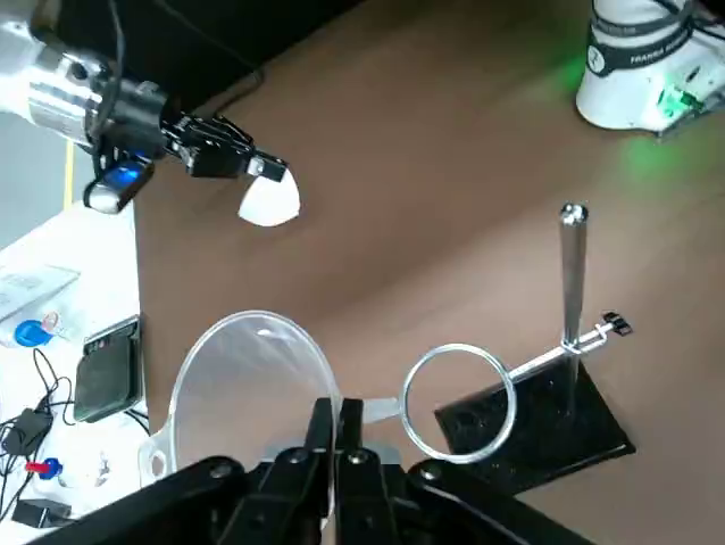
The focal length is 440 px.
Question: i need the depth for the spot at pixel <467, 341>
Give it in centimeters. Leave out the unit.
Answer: 65

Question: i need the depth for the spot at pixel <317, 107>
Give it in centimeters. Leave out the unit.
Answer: 100

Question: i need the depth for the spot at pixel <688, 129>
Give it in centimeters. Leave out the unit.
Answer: 65

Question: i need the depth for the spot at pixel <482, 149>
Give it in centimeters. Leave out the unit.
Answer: 78

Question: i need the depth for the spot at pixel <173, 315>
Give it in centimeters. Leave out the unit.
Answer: 90

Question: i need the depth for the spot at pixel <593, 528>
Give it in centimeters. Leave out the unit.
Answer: 50

